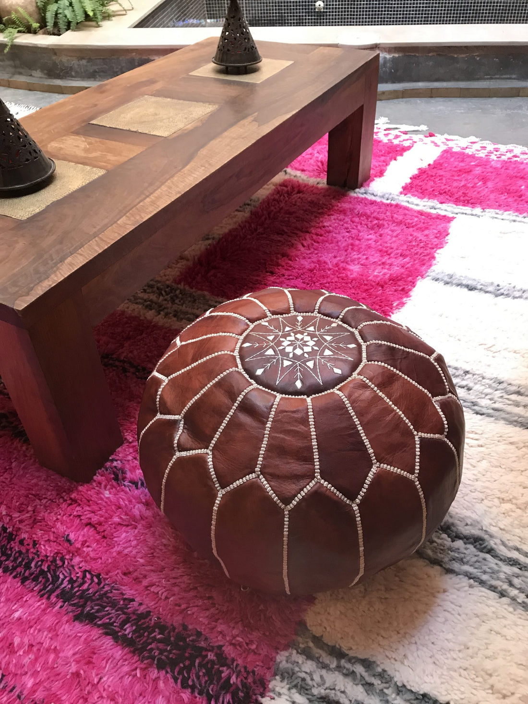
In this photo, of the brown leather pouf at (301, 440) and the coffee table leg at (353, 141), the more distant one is the coffee table leg.
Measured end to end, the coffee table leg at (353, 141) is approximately 0.36 metres.
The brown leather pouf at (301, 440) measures 0.52 metres across.
